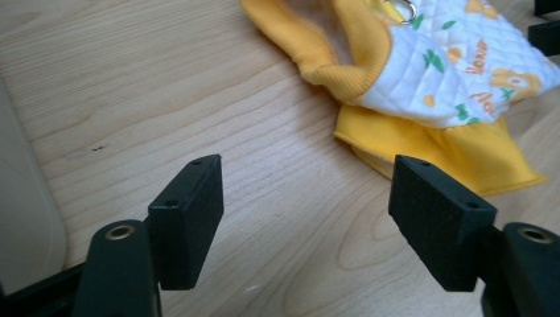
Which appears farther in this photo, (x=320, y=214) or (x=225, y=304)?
(x=320, y=214)

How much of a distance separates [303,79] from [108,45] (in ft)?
0.389

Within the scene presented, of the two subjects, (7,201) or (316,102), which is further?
(316,102)

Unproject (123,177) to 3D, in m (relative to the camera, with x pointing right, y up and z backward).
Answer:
(-0.072, -0.009, -0.131)

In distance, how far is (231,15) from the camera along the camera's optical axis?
20.0cm

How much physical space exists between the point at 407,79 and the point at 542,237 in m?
0.091

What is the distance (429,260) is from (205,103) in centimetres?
12.8

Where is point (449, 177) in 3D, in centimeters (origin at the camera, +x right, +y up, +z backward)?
(4.8, -0.5, -8.1)

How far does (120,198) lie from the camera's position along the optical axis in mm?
126

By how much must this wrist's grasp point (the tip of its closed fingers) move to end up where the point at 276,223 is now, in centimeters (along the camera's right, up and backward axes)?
(-1.1, -2.2, -1.6)

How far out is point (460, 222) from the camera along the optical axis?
66 mm

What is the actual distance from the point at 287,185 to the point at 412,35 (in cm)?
10.0

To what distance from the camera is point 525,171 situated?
118mm

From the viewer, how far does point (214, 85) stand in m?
0.165

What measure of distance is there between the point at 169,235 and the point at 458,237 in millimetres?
68

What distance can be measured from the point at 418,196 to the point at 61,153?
0.152 metres

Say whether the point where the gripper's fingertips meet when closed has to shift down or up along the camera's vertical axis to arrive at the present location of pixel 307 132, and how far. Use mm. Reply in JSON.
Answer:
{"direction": "up", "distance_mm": 22}

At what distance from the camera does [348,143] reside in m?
0.156

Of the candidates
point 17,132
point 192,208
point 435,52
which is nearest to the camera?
point 192,208

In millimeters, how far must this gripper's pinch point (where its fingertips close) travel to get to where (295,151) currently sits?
38

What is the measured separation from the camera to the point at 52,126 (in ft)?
0.458

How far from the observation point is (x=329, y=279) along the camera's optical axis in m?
0.121

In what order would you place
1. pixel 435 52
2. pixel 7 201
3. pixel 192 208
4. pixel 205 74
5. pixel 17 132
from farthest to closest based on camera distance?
pixel 205 74
pixel 435 52
pixel 17 132
pixel 7 201
pixel 192 208

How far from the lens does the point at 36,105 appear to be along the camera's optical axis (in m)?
0.145

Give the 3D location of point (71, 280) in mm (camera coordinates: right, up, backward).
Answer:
(-43, -25, -59)

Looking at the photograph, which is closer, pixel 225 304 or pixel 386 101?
pixel 225 304

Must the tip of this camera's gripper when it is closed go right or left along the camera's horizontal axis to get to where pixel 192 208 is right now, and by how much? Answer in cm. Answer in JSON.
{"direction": "left", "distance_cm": 3.1}
